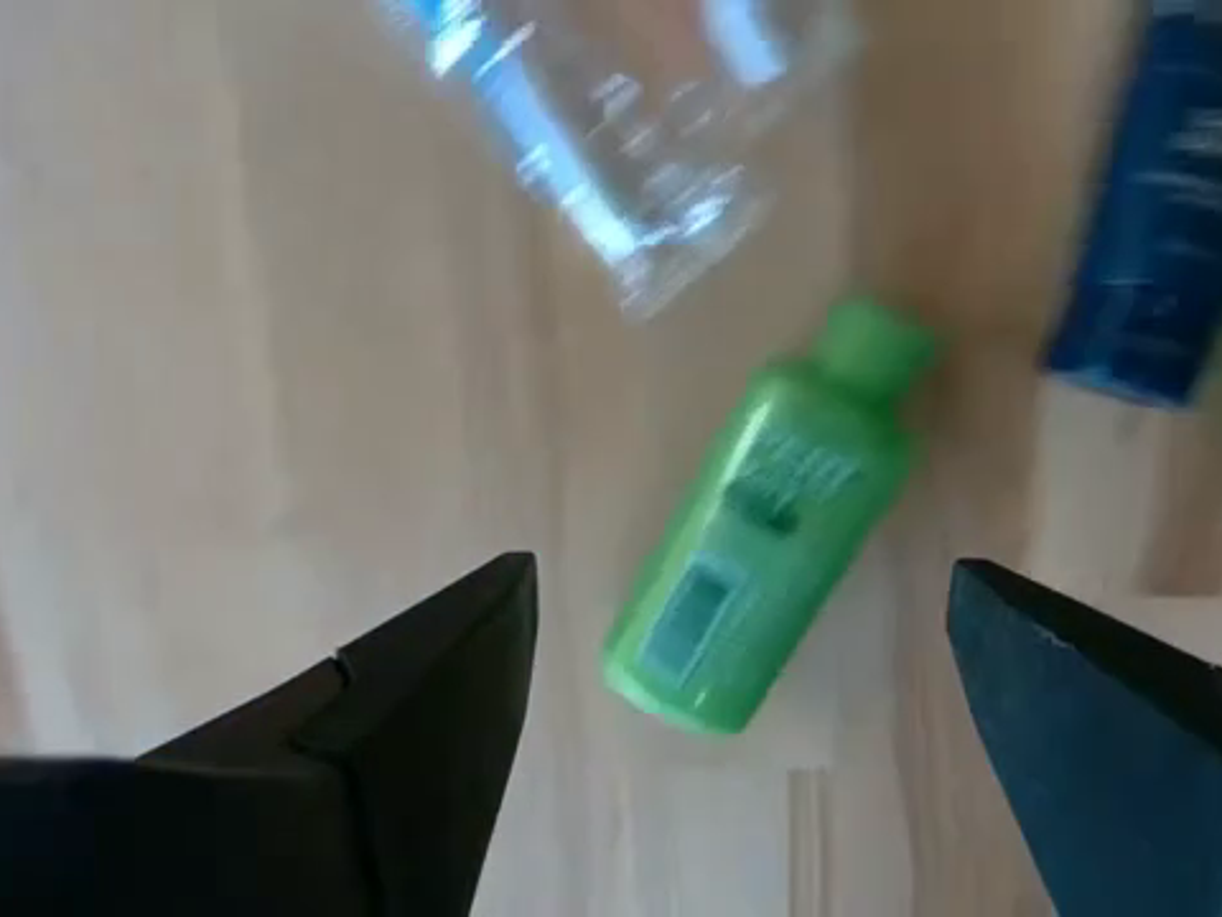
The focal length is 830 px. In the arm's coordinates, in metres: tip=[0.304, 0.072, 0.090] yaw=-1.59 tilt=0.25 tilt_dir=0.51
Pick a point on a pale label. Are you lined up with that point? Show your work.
Pale label: pixel (765, 554)
Going straight down, the gripper lands at: (758, 528)
Gap right in the image ≈ 0.002 m
Gap up in the image ≈ -0.005 m
Image right, in the arm's axes = (cos(yaw), sin(yaw)) = (cos(-1.59), sin(-1.59)) = (-0.019, -1.000)
Image up, in the arm's axes = (-sin(yaw), cos(yaw)) = (1.000, -0.019)
Move = gap right × image right + gap up × image up = 0.002 × (-0.019, -1.000) + (-0.005) × (1.000, -0.019) = (-0.005, -0.002) m
New position = tip + move = (0.304, 0.072) + (-0.005, -0.002) = (0.299, 0.070) m
Distance to move = √((-0.005)² + (-0.002)²) = 0.005 m
Lined up (within 0.02 m)? 0.005 < 0.02, so yes
